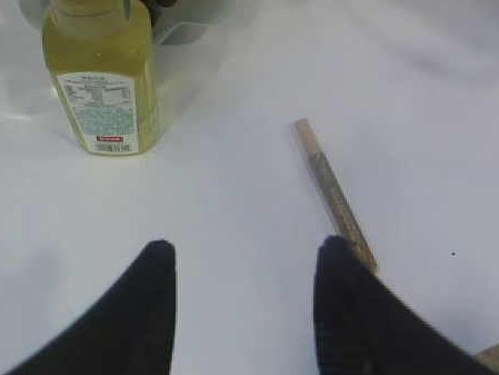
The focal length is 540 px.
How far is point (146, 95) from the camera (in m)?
0.352
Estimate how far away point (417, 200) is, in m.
0.432
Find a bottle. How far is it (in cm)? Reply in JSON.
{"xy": [98, 53], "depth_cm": 30.4}
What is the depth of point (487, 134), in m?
0.463
